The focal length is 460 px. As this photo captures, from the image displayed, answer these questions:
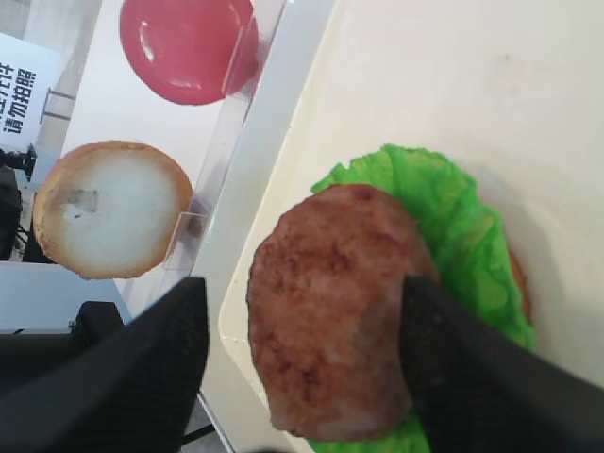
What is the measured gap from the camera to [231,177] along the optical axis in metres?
0.27

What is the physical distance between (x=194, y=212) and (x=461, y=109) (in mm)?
202

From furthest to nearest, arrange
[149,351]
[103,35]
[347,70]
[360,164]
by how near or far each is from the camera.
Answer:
[103,35] > [347,70] > [360,164] > [149,351]

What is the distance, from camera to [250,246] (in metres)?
0.28

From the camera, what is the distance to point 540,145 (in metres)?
0.16

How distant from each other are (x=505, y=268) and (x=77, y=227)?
24.5cm

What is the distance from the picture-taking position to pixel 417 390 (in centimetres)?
10.8

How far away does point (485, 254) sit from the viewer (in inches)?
5.66

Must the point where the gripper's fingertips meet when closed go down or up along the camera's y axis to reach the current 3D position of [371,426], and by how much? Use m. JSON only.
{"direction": "down", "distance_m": 0.036}

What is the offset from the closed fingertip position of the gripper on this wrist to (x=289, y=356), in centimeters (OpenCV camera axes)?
(-0.4, 1.9, 2.0)

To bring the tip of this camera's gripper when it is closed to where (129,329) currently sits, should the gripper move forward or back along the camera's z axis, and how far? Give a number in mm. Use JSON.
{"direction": "back", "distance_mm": 32}

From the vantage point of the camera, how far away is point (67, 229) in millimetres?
280

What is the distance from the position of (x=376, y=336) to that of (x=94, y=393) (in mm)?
82

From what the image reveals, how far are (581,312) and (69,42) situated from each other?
148.87 inches

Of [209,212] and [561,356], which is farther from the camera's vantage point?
[209,212]

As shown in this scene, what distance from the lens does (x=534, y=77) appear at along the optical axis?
161 mm

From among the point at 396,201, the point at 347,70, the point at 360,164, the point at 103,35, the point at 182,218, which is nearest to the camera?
the point at 396,201

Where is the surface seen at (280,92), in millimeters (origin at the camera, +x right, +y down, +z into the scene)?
(-13, -66, 256)

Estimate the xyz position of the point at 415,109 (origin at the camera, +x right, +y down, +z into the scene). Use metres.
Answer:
(0.047, -0.044, 0.197)

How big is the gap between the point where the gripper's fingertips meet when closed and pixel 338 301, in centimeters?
1.7

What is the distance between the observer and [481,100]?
0.573 ft

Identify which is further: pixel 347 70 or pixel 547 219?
pixel 347 70

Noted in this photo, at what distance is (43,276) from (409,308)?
906 mm

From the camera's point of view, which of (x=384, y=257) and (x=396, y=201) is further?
(x=396, y=201)

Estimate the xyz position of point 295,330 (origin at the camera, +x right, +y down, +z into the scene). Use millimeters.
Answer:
(-3, 37, 142)

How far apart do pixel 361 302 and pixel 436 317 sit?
1.57 inches

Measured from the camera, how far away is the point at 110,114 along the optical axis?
52.4cm
